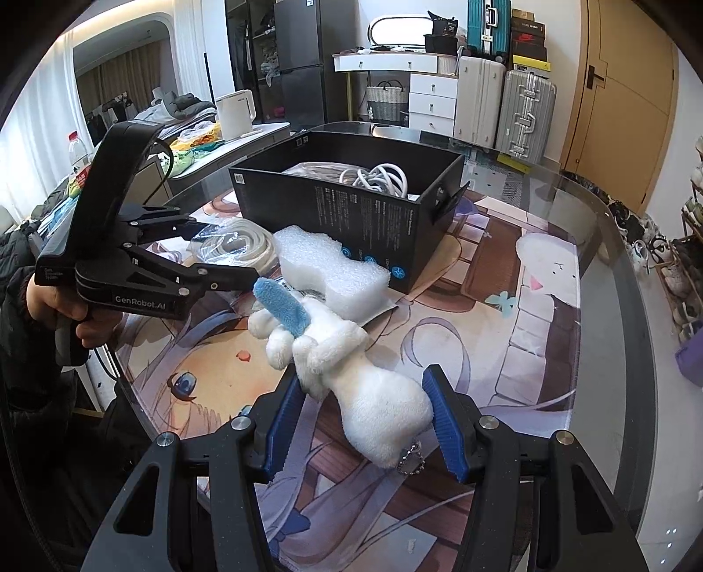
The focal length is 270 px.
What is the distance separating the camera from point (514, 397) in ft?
0.461

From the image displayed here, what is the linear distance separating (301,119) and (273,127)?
4.633 feet

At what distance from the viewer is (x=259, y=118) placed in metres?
2.292

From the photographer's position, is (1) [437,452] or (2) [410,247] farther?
(2) [410,247]

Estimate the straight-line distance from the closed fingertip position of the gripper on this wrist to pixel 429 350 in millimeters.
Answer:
54

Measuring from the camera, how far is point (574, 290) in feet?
0.647

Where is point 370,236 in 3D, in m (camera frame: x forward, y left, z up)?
(0.173, -0.004, 0.045)

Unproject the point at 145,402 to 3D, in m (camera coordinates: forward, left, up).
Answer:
(0.134, 0.155, -0.069)

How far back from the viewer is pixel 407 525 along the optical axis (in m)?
0.099

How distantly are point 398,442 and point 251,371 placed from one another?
0.345 ft

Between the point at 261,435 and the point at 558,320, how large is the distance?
0.713 ft

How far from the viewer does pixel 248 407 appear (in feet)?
0.460

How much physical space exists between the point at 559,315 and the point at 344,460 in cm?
19.3

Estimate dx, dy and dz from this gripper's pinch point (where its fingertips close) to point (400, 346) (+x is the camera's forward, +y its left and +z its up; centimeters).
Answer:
(3.8, -2.1, 1.0)

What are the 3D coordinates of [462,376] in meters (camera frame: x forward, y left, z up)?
(0.153, -0.059, -0.043)

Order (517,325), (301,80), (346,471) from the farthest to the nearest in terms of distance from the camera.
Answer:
(301,80) > (517,325) > (346,471)

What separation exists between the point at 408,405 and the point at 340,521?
0.075 m

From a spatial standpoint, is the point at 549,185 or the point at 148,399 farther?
the point at 549,185

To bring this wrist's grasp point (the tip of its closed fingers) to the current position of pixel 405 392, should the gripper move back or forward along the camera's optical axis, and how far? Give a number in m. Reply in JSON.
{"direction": "back", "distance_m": 0.031}

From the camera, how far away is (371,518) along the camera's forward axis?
0.102m

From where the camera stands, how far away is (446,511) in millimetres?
102

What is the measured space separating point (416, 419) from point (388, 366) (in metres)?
0.065

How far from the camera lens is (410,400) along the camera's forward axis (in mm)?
96

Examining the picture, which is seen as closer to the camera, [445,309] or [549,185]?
[445,309]

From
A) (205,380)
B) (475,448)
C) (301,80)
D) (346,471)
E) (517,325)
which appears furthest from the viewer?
(301,80)

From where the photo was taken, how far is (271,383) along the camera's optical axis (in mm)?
151

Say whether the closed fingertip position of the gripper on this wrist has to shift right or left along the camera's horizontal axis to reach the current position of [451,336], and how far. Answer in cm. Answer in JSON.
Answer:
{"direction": "right", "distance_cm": 5.6}
